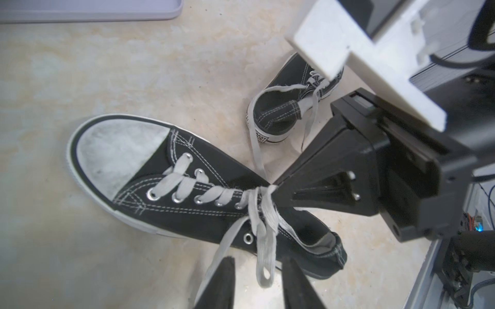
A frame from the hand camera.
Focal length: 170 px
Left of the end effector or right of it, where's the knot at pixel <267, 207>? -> right
